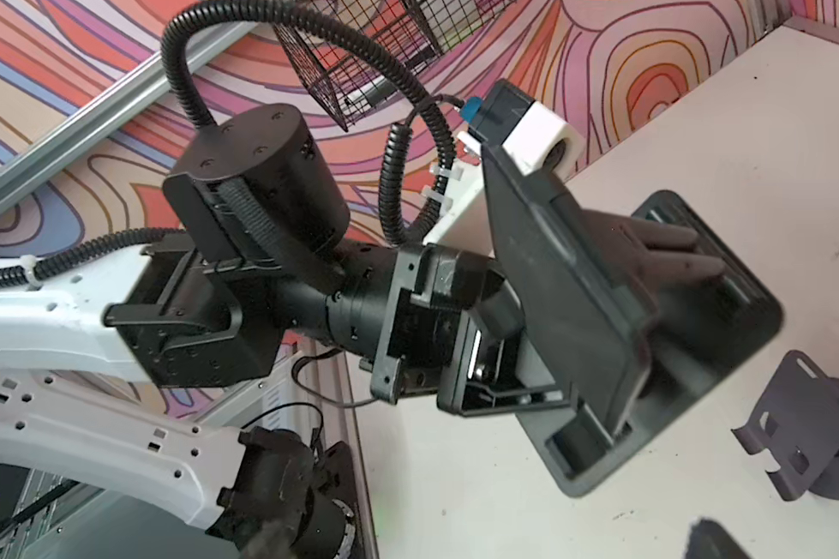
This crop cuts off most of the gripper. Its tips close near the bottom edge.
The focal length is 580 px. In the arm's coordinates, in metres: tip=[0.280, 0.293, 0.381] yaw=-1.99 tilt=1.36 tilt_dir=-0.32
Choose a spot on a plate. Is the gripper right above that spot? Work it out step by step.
Plate: at (554, 283)
Spot straight below the gripper: below the image
Offset right in the image ≈ 0.007 m
Offset up in the image ≈ 0.074 m
Image right, in the arm's axes = (cos(yaw), sin(yaw)) = (cos(-1.99), sin(-1.99)) = (-0.407, -0.913)
Image up, in the arm's axes = (-sin(yaw), cos(yaw)) = (0.913, -0.407)
Move = offset right × image right + offset up × image up = 0.007 × (-0.407, -0.913) + 0.074 × (0.913, -0.407) = (0.065, -0.037) m
Target = tip + move = (0.280, 0.293) + (0.065, -0.037) = (0.345, 0.256) m
Length of the move = √(0.065² + (-0.037)²) = 0.075 m
Lined up (within 0.02 m)? 0.075 ≥ 0.02, so no
